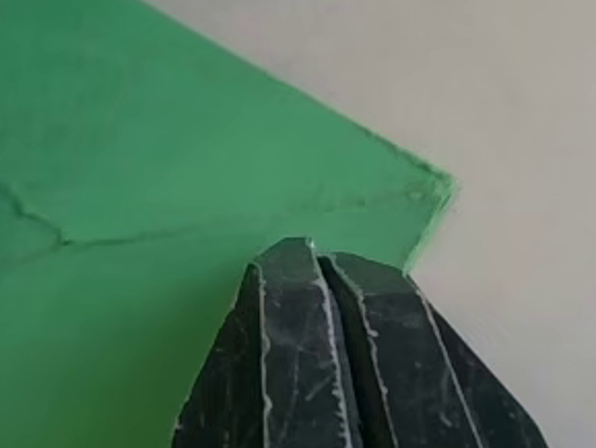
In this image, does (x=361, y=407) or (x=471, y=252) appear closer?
(x=361, y=407)

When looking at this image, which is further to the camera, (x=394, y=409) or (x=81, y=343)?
(x=81, y=343)

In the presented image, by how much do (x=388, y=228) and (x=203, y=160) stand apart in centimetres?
2.8

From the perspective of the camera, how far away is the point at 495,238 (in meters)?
0.12

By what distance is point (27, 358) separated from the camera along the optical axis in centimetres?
9.7

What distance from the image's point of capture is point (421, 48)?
13.5 centimetres

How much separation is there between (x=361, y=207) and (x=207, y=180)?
22mm

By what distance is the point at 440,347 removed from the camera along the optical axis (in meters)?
0.07

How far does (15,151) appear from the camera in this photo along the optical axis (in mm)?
110

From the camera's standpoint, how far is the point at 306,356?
0.229ft

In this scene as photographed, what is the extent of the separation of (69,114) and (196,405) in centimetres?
5.8

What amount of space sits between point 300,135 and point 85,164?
3.1 cm

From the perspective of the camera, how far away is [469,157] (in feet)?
0.41

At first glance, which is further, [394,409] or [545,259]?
[545,259]

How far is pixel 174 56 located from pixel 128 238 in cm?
3.0

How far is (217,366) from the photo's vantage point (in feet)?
0.24

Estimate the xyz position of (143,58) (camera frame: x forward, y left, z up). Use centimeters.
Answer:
(11.9, 2.3, 2.5)

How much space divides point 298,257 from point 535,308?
0.04 meters

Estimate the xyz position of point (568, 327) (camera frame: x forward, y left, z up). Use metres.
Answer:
(0.112, -0.036, -0.014)

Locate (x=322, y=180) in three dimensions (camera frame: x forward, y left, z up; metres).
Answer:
(0.114, -0.003, 0.006)

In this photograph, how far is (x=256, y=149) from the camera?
0.377 ft
